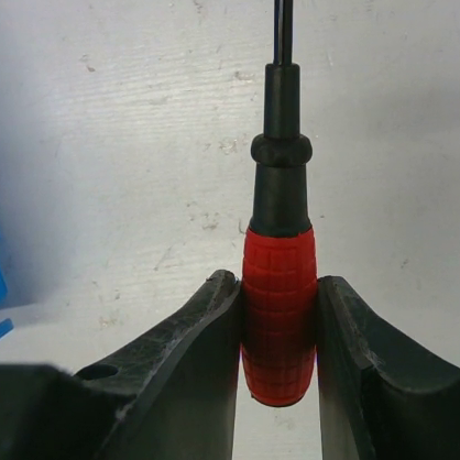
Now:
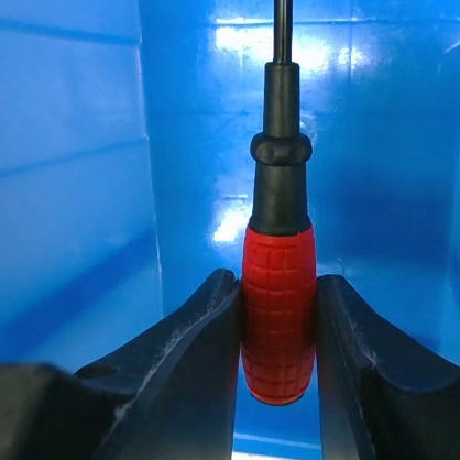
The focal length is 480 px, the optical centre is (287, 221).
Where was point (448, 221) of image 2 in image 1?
out of view
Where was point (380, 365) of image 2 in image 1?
on the gripper
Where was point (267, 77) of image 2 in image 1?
moved
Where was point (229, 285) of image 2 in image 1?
on the gripper
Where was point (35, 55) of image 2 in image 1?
out of view
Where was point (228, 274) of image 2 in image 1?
on the gripper
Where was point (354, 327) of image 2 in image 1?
on the gripper
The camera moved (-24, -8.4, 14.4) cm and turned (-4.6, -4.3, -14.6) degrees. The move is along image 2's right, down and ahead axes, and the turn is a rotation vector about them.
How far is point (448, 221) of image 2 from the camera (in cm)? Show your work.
Match in image 1: out of view, so can't triangulate
Depth ≈ 18.8 cm
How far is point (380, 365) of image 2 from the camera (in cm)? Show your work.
Match in image 1: it moves with the camera, so can't triangulate
Depth ≈ 7.5 cm
